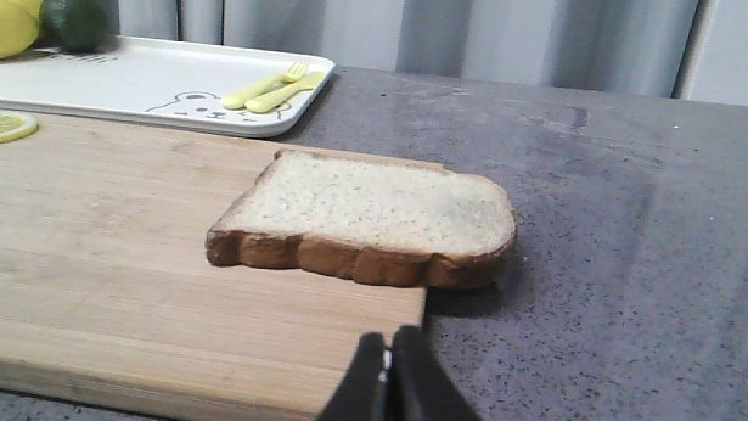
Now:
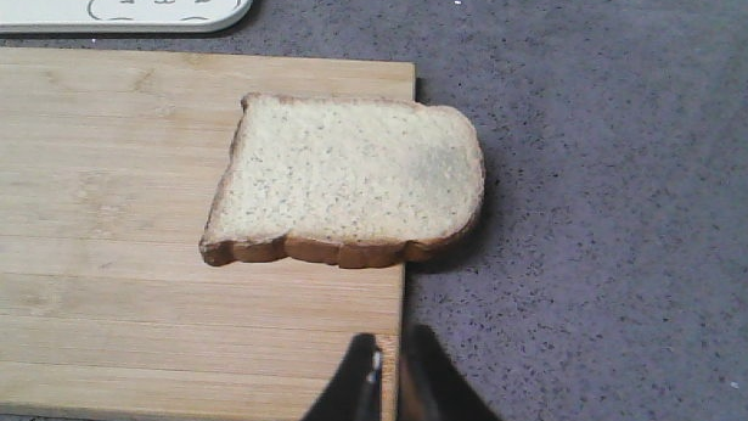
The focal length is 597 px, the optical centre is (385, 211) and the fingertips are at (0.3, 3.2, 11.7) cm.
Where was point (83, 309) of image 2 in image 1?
[58, 281]
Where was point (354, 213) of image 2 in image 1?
[377, 229]
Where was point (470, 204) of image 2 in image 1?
[502, 236]
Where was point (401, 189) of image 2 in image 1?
[429, 219]
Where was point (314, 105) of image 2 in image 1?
[345, 161]
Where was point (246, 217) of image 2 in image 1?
[262, 219]
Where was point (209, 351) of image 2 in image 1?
[191, 329]
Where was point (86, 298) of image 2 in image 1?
[66, 274]
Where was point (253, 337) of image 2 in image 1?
[245, 324]
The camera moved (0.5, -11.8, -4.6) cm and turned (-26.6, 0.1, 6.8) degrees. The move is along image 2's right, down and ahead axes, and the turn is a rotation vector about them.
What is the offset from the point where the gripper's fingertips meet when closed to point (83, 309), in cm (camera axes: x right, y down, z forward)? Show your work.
Match in image 1: (58, 281)
Lens distortion: small
Without the rotation = (58, 281) rotated by (26.6, -0.1, -6.8) degrees = (37, 37)
Disparity in y = 37 − 309 = -272 px
Pixels from centre = 37 − 211 = -174 px
Depth = (focal length × move down − pixels from centre × move ahead) ÷ disparity = (597 × (-11.8) − (-174) × (-4.6)) ÷ (-272) = (-7044.6 − 800.4) ÷ (-272) = -7845 ÷ (-272) = 28.8 cm
Right of the camera ≈ -14.4 cm
Down from the camera ≈ 4.7 cm
Offset = (right, down, depth) − fingertips = (-14.4, 4.7, 28.8) − (0.3, 3.2, 11.7) = (-14.7, 1.5, 17.1) cm
Would the fingertips close on that exact spot? no
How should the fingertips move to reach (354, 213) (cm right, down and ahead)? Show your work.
Match in image 1: (377, 229)
Lens distortion: small
Without the rotation = (377, 229) rotated by (26.6, -0.1, -6.8) degrees = (360, -64)
Disparity in y = -64 − 213 = -277 px
Pixels from centre = -64 − 211 = -275 px
Depth = (focal length × move down − pixels from centre × move ahead) ÷ disparity = (597 × (-11.8) − (-275) × (-4.6)) ÷ (-277) = (-7044.6 − 1265) ÷ (-277) = -8309.6 ÷ (-277) = 30.0 cm
Right of the camera = (x − centre x) × depth ÷ focal length = (354 − 385) × 30.0 ÷ 597 = -1.6 cm
Down from the camera = (y − centre y) × depth ÷ focal length = (213 − 211) × 30.0 ÷ 597 = 0.1 cm
Offset = (right, down, depth) − fingertips = (-1.6, 0.1, 30.0) − (0.3, 3.2, 11.7) = (-1.9, -3.1, 18.3) cm
Would the fingertips close on that exact spot? no
